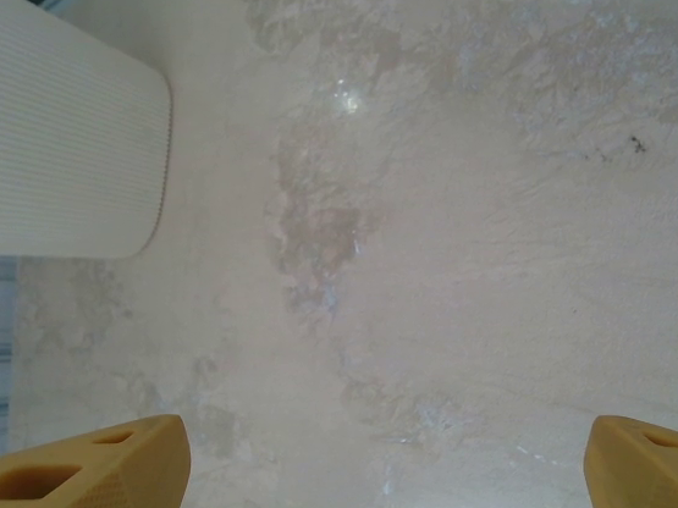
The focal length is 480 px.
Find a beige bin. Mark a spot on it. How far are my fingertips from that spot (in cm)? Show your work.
Where the fingertips would meet: at (386, 438), depth ≈ 9.4 cm
Beige bin: at (83, 114), depth ≈ 39.6 cm
Forward = object depth − fingertip depth = 39.6 − 9.4 = 30.2 cm
Right of the fingertips ≈ -24.9 cm
Down from the fingertips ≈ -15.9 cm
Total distance = √(forward² + right² + down²) = √(30.2² + (-24.9)² + (-15.9)²) = 42.2 cm
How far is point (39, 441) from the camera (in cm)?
57.1
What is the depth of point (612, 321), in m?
0.248
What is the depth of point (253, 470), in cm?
37.7
